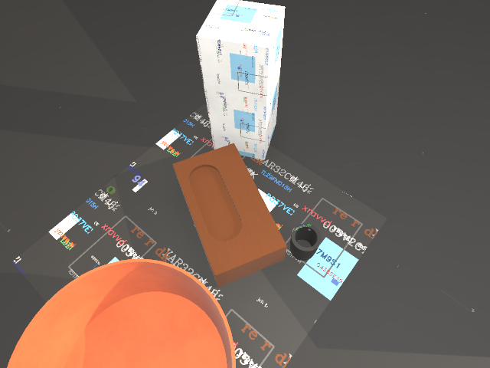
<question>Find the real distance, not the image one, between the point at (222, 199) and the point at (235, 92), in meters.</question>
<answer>0.12 meters</answer>
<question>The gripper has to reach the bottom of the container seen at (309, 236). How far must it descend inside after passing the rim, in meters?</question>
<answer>0.03 meters</answer>
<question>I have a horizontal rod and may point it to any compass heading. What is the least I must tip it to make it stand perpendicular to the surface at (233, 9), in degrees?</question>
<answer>90°</answer>
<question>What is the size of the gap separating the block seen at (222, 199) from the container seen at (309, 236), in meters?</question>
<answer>0.01 meters</answer>
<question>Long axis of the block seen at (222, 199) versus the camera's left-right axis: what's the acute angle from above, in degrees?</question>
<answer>67°</answer>
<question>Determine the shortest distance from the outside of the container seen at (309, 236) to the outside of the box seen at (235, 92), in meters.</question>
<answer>0.12 meters</answer>
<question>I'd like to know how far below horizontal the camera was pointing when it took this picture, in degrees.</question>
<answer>58°</answer>
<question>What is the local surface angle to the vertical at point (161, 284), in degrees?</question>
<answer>9°</answer>
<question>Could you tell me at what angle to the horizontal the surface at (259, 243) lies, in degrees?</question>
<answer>0°</answer>
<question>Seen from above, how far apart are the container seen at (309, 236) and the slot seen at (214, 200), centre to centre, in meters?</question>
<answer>0.11 meters</answer>
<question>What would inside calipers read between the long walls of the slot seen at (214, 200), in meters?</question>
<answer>0.04 meters</answer>
